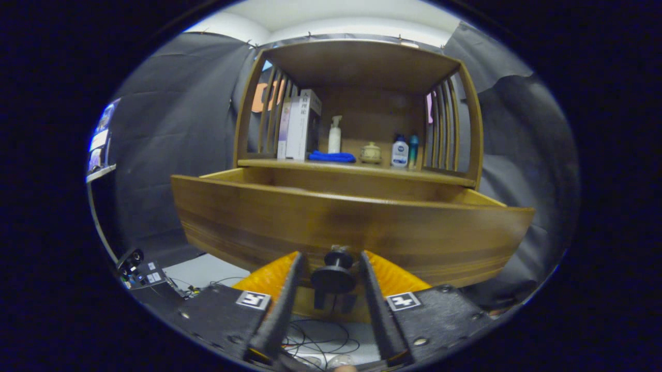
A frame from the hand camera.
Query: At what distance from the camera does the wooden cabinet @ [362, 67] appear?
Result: 39.3 centimetres
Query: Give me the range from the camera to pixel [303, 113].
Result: 46.4 centimetres
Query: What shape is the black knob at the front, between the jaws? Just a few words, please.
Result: Round, like a disc
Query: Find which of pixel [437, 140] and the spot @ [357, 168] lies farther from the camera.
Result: pixel [437, 140]
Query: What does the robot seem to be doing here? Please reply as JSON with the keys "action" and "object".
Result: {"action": "opening or closing", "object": "wooden drawer"}
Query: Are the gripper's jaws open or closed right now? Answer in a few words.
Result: Open, spread apart
